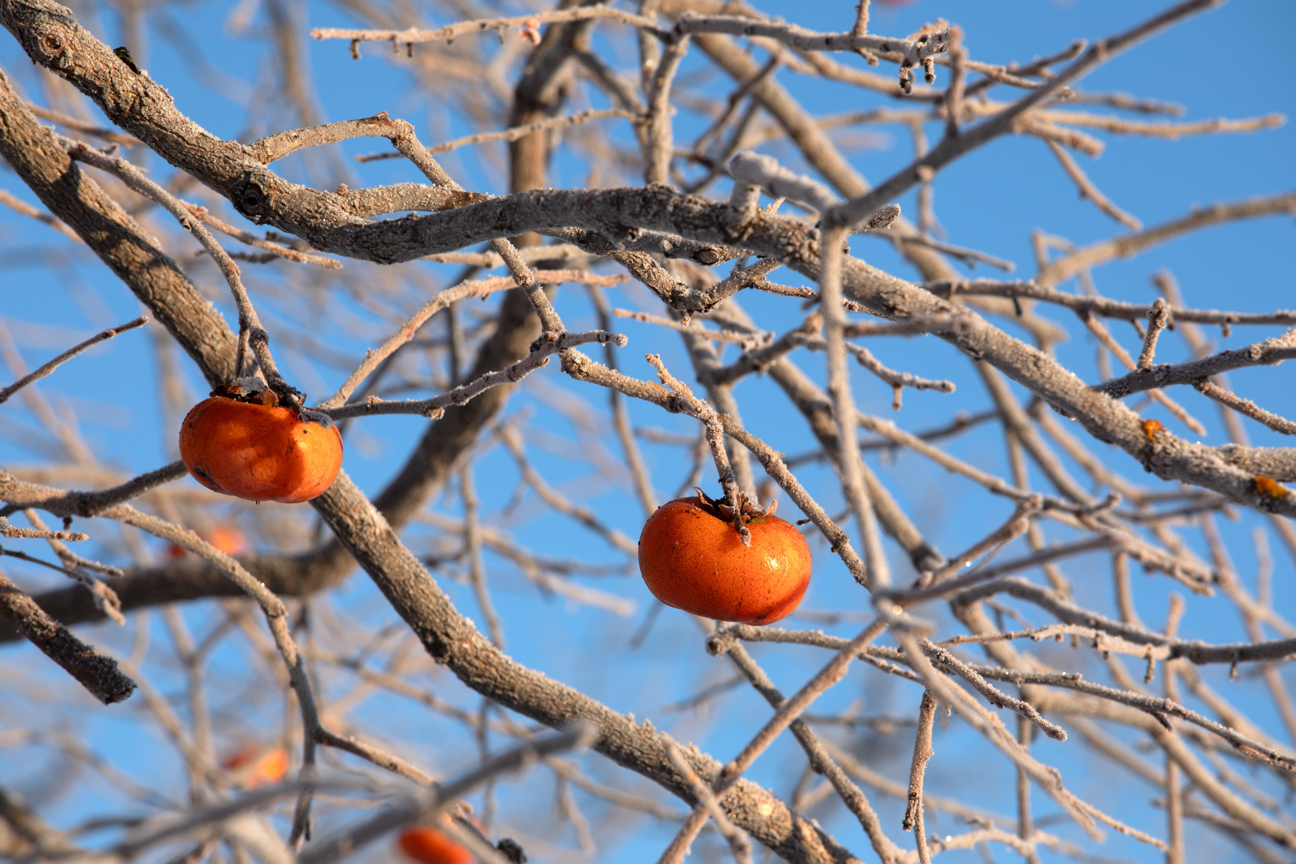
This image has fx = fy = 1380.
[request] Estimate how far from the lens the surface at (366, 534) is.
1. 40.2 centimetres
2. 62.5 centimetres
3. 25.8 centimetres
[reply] 2
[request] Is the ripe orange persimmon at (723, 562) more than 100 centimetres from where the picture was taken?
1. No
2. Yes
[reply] 1
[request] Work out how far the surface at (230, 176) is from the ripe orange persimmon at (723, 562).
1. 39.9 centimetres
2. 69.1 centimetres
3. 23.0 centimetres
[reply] 3
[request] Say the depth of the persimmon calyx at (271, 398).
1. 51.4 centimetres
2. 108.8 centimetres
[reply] 1
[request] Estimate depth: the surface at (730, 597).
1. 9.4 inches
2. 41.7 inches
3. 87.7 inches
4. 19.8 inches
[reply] 4
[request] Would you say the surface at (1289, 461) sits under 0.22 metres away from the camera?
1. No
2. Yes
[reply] 1
